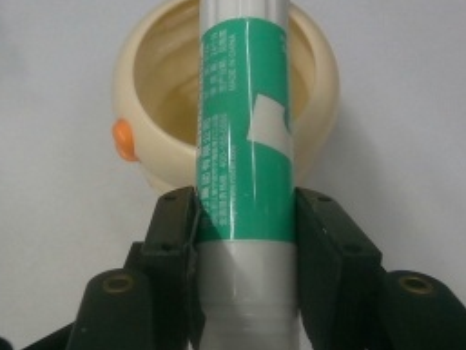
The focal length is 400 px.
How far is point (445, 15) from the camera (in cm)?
28.1
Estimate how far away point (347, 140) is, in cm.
25.9
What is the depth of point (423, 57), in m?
0.273
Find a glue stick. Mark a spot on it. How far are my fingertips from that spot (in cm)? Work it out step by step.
Where the fingertips would meet: at (235, 224), depth ≈ 11.2 cm
Glue stick: at (245, 236), depth ≈ 8.8 cm
Forward = object depth - fingertip depth = 8.8 - 11.2 = -2.4 cm
Right of the fingertips ≈ 0.0 cm
Down from the fingertips ≈ 0.1 cm
Total distance = √(forward² + right² + down²) = √((-2.4)² + 0.0² + 0.1²) = 2.4 cm
